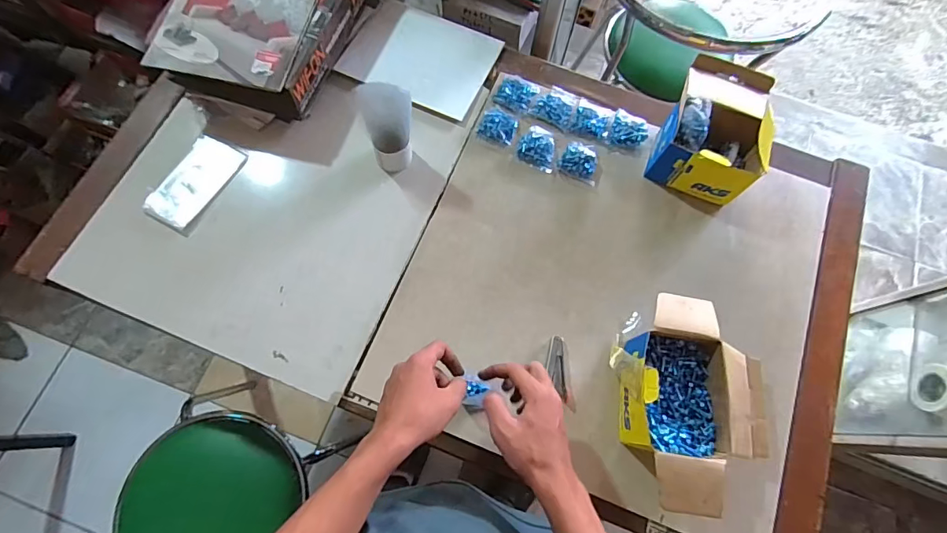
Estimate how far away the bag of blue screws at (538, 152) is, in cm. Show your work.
Endpoints: (516, 145), (553, 163)
Actual size: about 6.8 cm
Apparent size = sqrt((553 - 516)^2 + (163 - 145)^2) = 41 px
Focal length: about 460 px
Distance from the camera = focal length * actual size / apparent size = 460 * 6.8 / 41 = 76.3 cm
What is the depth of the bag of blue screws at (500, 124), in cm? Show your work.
Endpoints: (479, 121), (514, 138)
Actual size: about 6.5 cm
Apparent size = sqrt((514 - 479)^2 + (138 - 121)^2) = 39 px
Distance from the camera = focal length * actual size / apparent size = 460 * 6.5 / 39 = 76.7 cm
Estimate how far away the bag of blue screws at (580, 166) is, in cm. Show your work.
Endpoints: (560, 155), (597, 167)
Actual size: about 6.5 cm
Apparent size = sqrt((597 - 560)^2 + (167 - 155)^2) = 39 px
Distance from the camera = focal length * actual size / apparent size = 460 * 6.5 / 39 = 76.7 cm
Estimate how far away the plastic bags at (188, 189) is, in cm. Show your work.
Endpoints: (228, 144), (160, 221)
Actual size: about 16.4 cm
Apparent size = sqrt((228 - 160)^2 + (221 - 144)^2) = 103 px
Distance from the camera = focal length * actual size / apparent size = 460 * 16.4 / 103 = 73.2 cm
